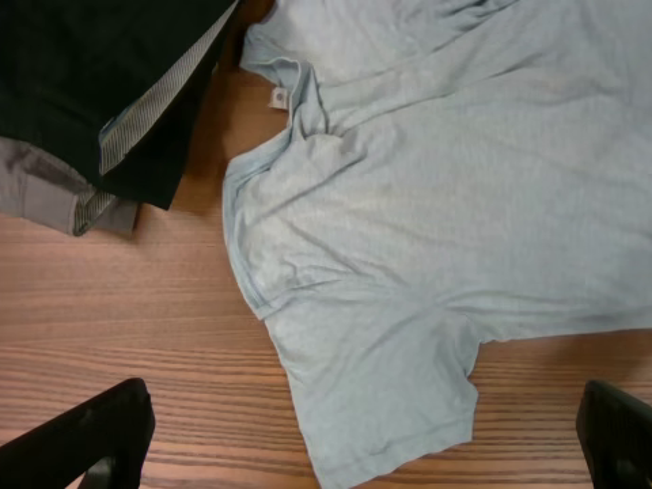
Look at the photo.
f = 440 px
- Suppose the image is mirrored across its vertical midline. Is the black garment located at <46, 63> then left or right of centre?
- right
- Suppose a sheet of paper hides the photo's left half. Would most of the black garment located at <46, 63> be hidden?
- yes
